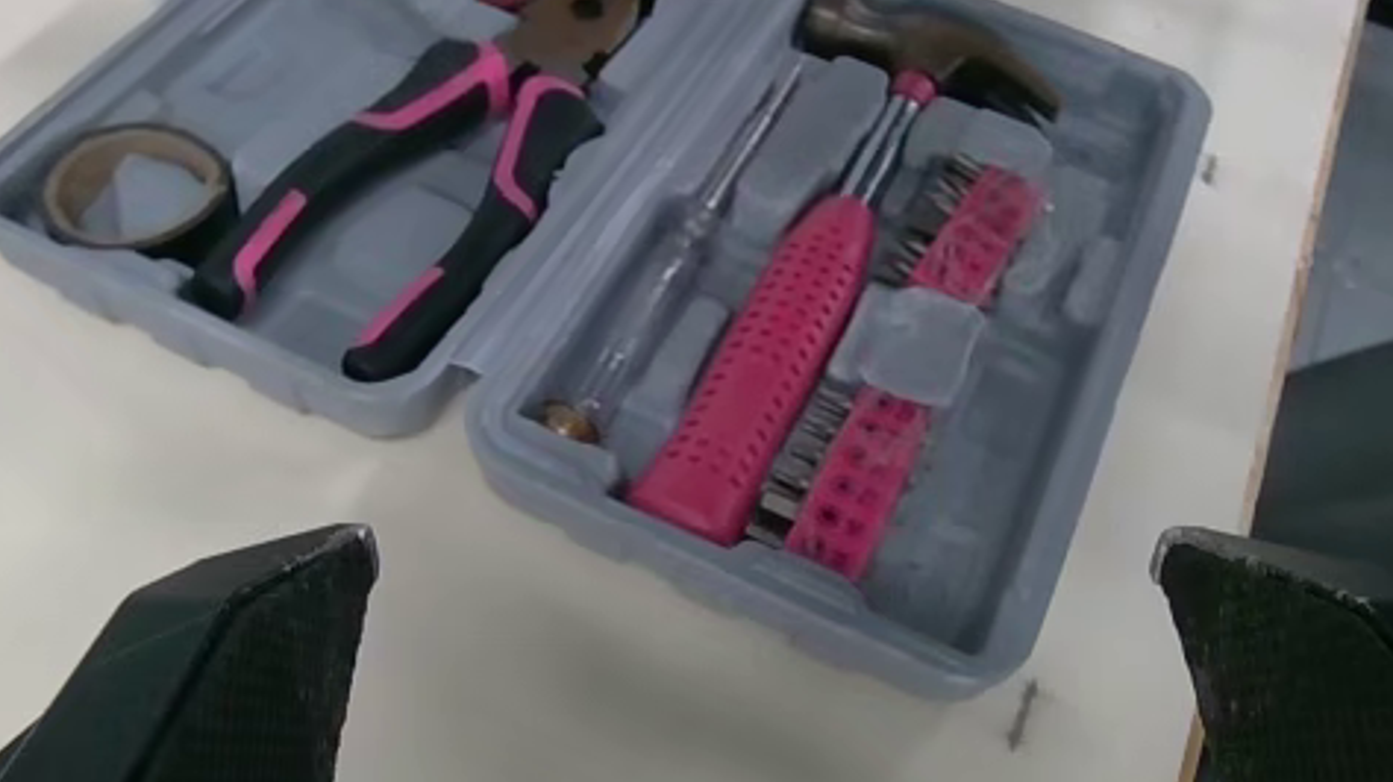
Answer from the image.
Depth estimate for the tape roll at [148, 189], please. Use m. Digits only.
0.262
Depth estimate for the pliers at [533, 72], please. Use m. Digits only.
0.292
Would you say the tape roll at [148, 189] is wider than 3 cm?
Yes
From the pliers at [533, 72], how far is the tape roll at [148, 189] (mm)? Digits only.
97
